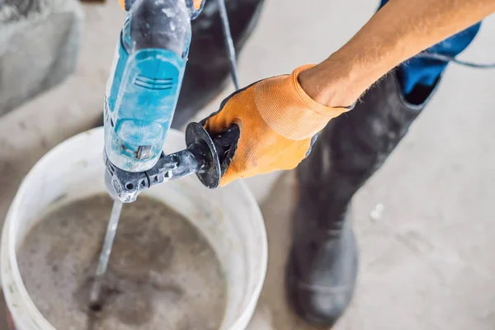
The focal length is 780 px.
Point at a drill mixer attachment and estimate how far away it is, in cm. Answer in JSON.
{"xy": [177, 164], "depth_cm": 76.2}
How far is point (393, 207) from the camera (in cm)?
125.4
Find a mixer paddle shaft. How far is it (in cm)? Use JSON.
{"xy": [106, 252], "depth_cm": 95.3}
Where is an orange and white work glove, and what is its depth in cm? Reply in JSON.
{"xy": [269, 126], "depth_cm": 78.7}
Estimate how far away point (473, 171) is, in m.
1.334
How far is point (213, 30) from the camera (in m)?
1.015
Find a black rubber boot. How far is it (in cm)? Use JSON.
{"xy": [333, 196], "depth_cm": 106.8}
